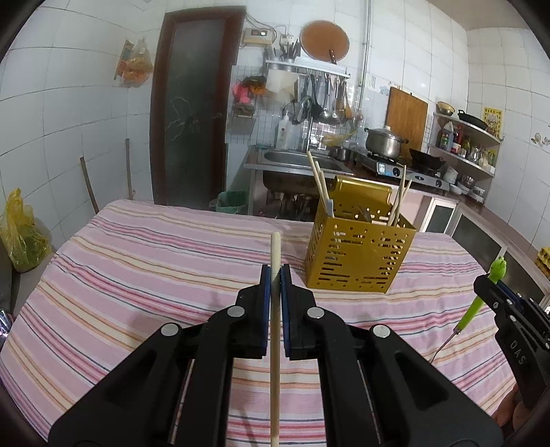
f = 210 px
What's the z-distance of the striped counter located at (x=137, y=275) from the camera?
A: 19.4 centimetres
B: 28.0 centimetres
B
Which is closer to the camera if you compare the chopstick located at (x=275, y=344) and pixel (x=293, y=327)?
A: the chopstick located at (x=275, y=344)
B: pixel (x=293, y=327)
B
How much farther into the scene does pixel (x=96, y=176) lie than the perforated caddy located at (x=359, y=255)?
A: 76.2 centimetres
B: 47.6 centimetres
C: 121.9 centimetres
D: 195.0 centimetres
A
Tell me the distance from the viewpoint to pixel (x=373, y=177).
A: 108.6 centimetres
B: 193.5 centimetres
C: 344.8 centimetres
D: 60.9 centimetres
A
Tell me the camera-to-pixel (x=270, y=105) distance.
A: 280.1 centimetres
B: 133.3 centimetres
B
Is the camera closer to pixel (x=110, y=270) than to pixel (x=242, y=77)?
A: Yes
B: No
A
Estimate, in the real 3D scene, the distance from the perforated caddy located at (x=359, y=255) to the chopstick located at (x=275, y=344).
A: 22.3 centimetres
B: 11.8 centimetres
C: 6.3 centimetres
A
